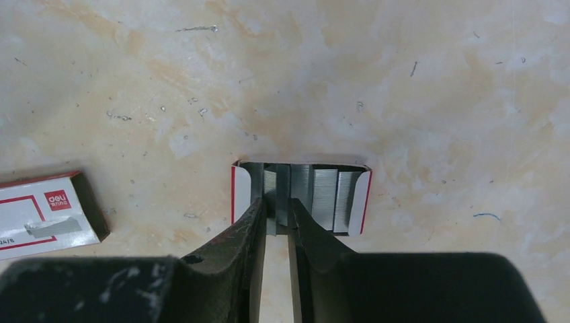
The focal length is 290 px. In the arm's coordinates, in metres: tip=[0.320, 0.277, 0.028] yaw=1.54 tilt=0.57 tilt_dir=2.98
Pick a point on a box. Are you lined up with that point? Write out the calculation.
Box: at (52, 220)
Where the gripper would land: (276, 197)
Offset right in the image ≈ -0.113 m
Offset up in the image ≈ -0.007 m
Image right, in the arm's axes = (cos(yaw), sin(yaw)) = (cos(1.54), sin(1.54)) = (0.031, 1.000)
Image up, in the arm's axes = (-sin(yaw), cos(yaw)) = (-1.000, 0.031)
Move = offset right × image right + offset up × image up = -0.113 × (0.031, 1.000) + (-0.007) × (-1.000, 0.031) = (0.003, -0.113) m
Target = tip + move = (0.320, 0.277) + (0.003, -0.113) = (0.323, 0.164) m
Distance to move = √(0.003² + (-0.113)²) = 0.113 m
Lined up (within 0.02 m)? 0.113 ≥ 0.02, so no
